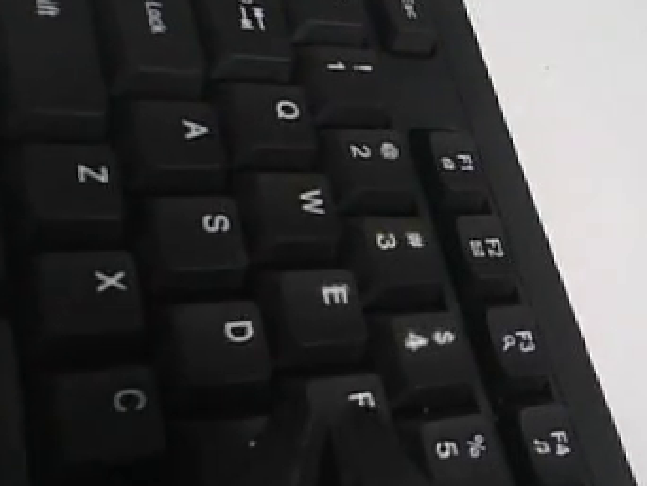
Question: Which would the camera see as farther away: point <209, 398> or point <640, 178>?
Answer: point <640, 178>

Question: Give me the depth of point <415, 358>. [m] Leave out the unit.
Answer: 0.158

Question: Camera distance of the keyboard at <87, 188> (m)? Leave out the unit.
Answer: 0.146

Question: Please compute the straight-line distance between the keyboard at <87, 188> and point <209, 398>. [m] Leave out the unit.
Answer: 0.038

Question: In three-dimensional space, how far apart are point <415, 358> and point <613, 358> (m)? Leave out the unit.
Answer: 0.075

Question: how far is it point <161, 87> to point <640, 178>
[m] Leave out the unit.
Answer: 0.141

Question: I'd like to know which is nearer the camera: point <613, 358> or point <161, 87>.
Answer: point <161, 87>

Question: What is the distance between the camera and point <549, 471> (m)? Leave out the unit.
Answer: 0.159

